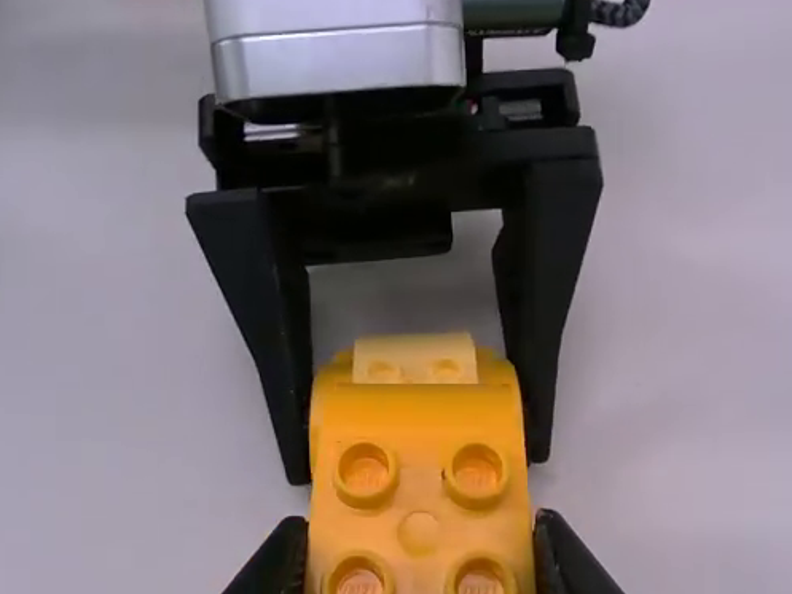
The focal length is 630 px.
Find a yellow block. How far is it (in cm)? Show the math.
Pixel: (421, 582)
Edges: (311, 514), (531, 514)
Span in pixels = 531 - 311 = 220 px
Actual span: about 3.2 cm
Distance from the camera = focal length * actual span / span in pixels = 630 * 3.2 / 220 = 9.2 cm
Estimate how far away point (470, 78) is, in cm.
16.3
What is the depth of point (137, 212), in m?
0.25
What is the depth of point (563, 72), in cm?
16.6
